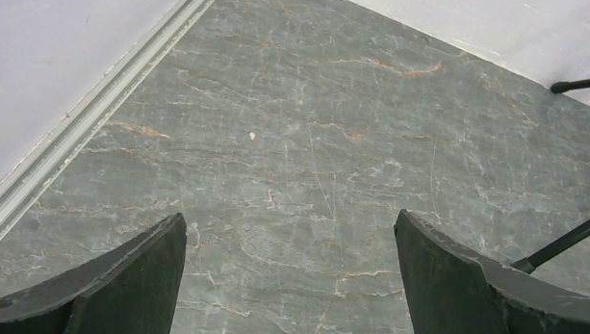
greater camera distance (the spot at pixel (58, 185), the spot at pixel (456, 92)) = spot at pixel (456, 92)
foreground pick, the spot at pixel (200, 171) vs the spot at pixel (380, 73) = spot at pixel (200, 171)
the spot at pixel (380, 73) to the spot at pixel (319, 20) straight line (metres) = 0.128
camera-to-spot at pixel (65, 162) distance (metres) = 0.420
